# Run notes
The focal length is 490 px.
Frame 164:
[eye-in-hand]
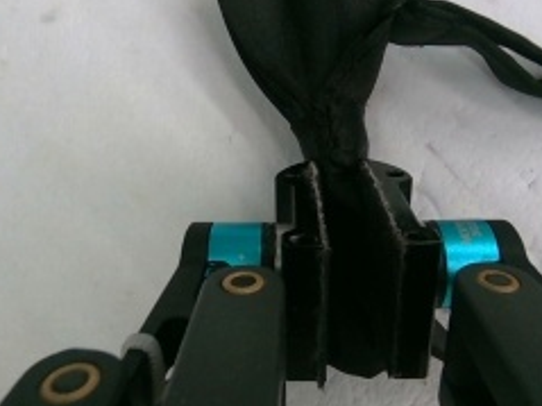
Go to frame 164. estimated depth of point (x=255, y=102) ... 4.7 in.
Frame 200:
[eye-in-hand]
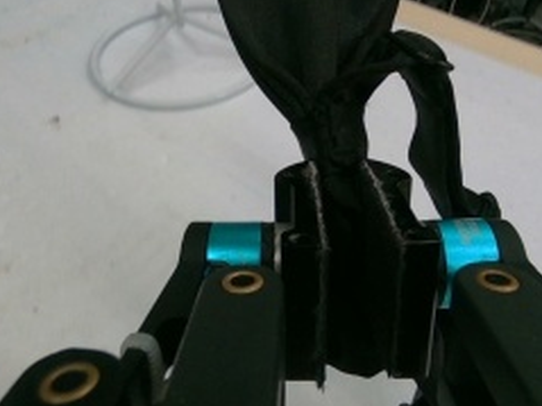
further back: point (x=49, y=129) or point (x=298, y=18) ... Point (x=49, y=129).
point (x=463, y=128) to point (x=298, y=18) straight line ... 9.0 in.
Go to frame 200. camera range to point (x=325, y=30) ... 3.9 in.
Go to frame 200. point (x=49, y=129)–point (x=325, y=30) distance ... 10.4 in.
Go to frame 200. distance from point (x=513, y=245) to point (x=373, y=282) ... 1.0 in.
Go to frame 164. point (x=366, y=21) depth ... 3.6 in.
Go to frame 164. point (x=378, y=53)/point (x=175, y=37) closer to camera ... Point (x=378, y=53).
